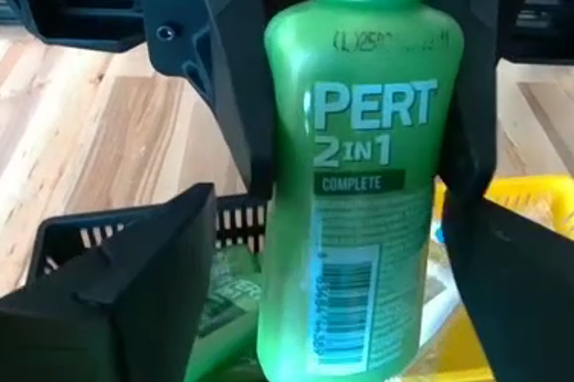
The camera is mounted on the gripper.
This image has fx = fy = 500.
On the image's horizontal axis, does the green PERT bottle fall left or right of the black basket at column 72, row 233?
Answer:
Right.
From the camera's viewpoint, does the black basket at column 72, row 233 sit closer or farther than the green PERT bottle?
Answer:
Farther.
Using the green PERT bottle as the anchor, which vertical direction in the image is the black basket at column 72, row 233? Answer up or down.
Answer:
Down.
